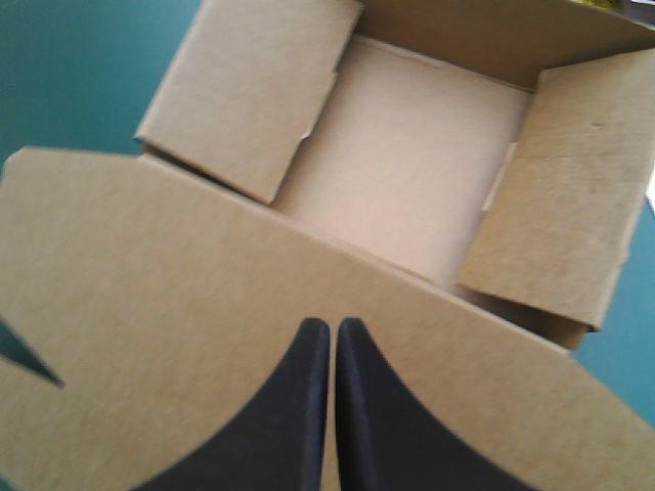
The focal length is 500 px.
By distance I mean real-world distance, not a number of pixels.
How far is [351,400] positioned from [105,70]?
46.7 cm

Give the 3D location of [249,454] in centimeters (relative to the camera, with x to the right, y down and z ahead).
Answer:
(-1.0, 3.1, 6.7)

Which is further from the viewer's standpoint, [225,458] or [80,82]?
[80,82]

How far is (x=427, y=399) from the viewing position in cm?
22.0

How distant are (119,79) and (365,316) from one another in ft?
1.179

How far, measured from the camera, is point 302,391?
0.086 m

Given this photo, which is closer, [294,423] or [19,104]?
[294,423]

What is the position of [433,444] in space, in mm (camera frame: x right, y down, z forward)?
(15, 31, 71)

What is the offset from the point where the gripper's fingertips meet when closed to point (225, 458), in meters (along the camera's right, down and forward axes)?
(-0.014, -0.002, -0.057)

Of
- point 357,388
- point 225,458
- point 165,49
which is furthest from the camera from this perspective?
point 165,49

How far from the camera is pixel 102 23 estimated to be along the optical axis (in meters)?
0.482

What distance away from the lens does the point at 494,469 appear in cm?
6.3

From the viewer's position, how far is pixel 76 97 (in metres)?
0.466

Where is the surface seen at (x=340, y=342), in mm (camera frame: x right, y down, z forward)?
(3, 25, 106)

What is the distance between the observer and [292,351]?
0.101 metres

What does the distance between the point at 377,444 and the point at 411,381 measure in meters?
0.159

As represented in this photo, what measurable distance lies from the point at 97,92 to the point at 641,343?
48.3cm

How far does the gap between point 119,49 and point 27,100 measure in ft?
0.320

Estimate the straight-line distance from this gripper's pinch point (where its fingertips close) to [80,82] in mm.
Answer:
445

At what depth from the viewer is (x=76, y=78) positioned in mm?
471

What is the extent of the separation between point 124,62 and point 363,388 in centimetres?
46.1

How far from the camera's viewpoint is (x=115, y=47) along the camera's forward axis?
47.3 cm

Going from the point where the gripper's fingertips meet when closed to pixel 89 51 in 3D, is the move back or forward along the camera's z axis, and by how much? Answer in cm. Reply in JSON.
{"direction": "forward", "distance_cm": 35.4}

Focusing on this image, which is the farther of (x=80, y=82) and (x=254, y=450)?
(x=80, y=82)

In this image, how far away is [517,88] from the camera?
0.385 meters

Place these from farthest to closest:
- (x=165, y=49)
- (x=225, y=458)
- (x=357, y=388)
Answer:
(x=165, y=49), (x=357, y=388), (x=225, y=458)
